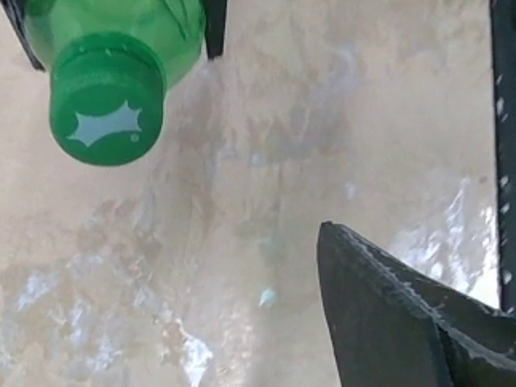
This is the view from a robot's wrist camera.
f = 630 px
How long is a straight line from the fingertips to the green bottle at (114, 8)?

Roughly 73 millimeters

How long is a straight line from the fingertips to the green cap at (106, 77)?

Roughly 42 millimeters

